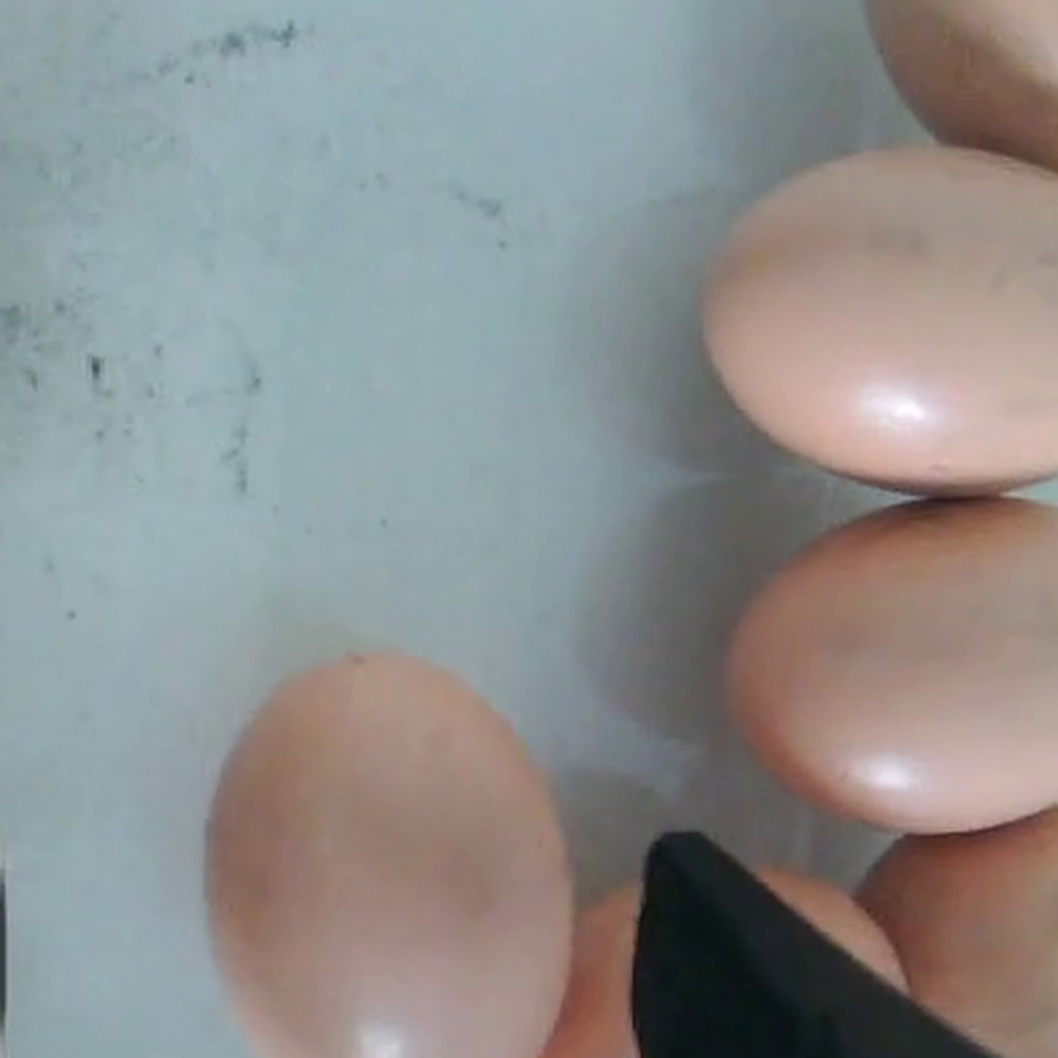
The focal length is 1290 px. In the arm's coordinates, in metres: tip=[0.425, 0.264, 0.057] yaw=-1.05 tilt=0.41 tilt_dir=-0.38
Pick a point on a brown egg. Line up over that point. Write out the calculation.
Brown egg: at (954, 662)
Where the gripper would land: (265, 840)
Offset right in the image ≈ 0.084 m
Offset up in the image ≈ 0.019 m
Image right, in the arm's axes = (cos(yaw), sin(yaw)) = (cos(-1.05), sin(-1.05)) = (0.498, -0.867)
Image up, in the arm's axes = (-sin(yaw), cos(yaw)) = (0.867, 0.498)
Move = offset right × image right + offset up × image up = 0.084 × (0.498, -0.867) + 0.019 × (0.867, 0.498) = (0.058, -0.063) m
Goal = tip + move = (0.425, 0.264) + (0.058, -0.063) = (0.483, 0.201) m
Distance to move = √(0.058² + (-0.063)²) = 0.086 m
Lined up to begin with (within 0.02 m)? 0.086 ≥ 0.02, so no
